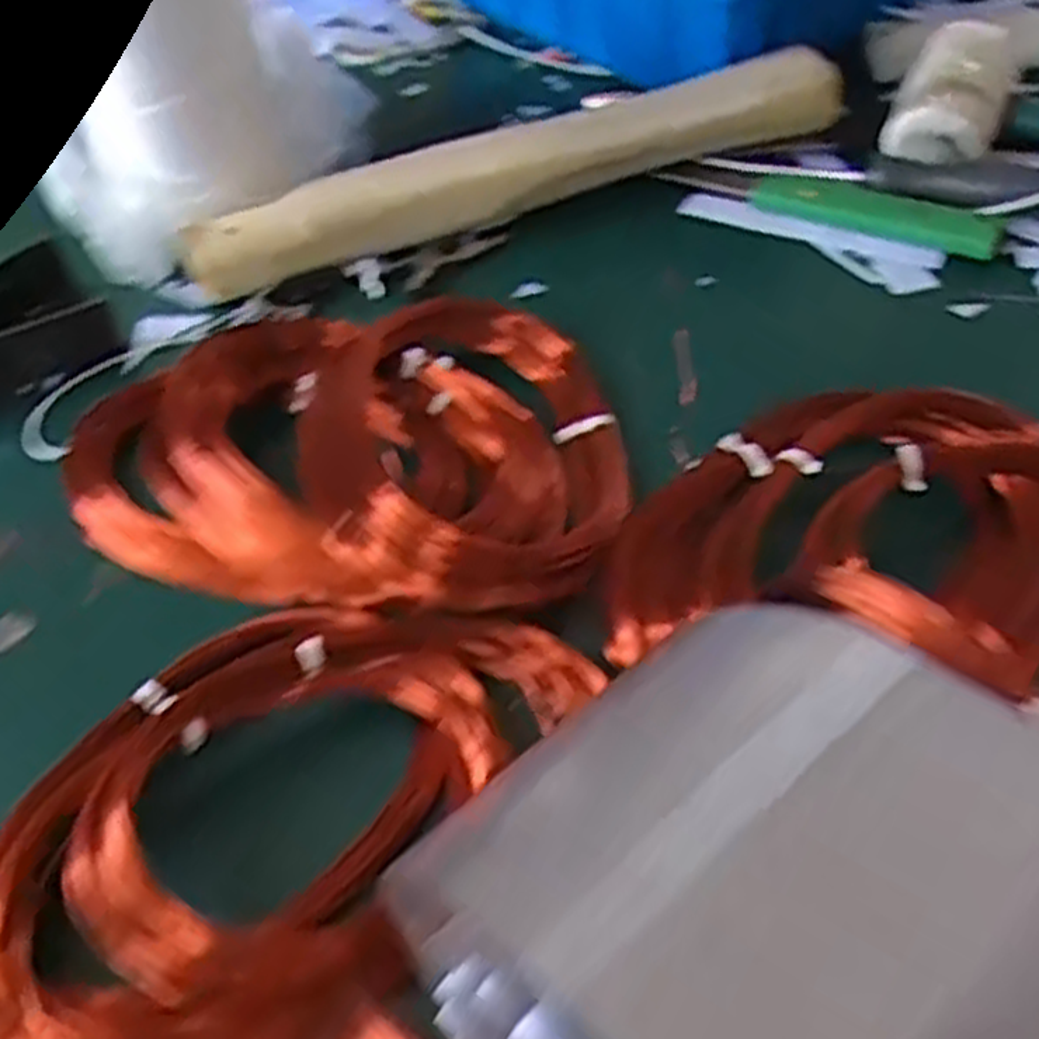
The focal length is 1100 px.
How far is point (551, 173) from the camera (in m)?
0.53
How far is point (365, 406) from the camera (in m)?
0.42
